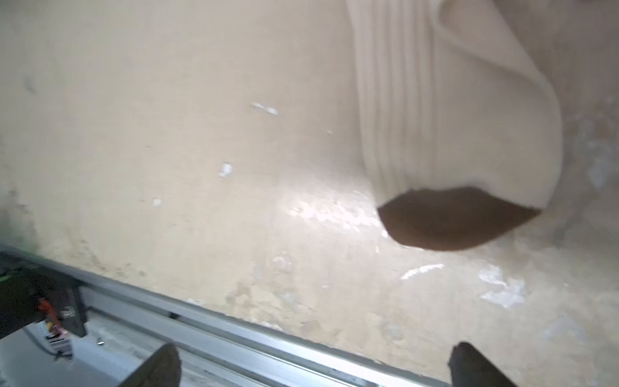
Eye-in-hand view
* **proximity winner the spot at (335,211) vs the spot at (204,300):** The spot at (335,211)
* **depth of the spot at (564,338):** 5 inches
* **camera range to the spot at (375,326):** 7 inches
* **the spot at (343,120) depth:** 6 inches
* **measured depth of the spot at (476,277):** 6 inches
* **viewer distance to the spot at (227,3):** 7 inches
